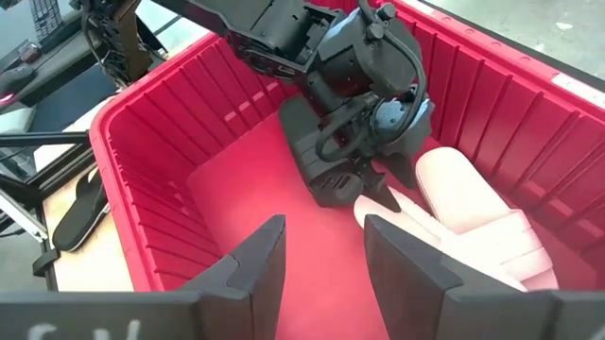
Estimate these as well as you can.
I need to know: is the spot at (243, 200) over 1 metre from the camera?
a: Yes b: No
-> b
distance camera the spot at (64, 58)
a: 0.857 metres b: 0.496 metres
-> a
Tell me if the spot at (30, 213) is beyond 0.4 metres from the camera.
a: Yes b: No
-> a
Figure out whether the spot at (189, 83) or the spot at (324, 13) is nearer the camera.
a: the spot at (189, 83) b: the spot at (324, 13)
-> b
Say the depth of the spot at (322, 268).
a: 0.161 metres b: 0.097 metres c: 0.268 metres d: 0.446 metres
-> d
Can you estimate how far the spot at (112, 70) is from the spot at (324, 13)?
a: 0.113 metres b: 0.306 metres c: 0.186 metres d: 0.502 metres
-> d
